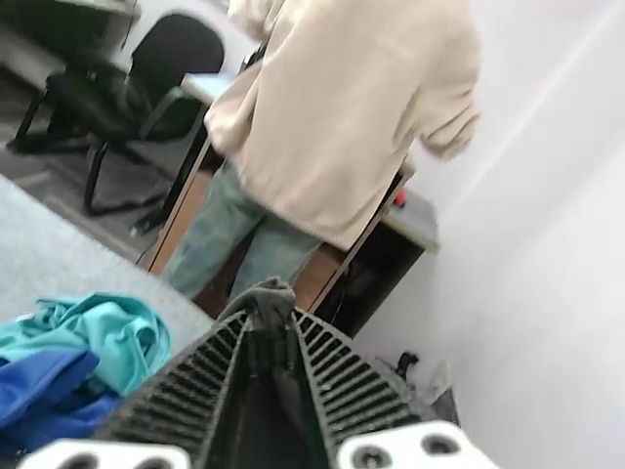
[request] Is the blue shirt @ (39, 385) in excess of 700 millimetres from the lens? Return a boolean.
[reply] false
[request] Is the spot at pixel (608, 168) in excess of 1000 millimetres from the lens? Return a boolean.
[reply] true
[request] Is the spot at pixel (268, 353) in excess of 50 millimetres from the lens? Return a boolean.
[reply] true
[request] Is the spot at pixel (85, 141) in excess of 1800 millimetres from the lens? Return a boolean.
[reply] true
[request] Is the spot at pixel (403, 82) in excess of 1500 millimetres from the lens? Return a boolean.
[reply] false
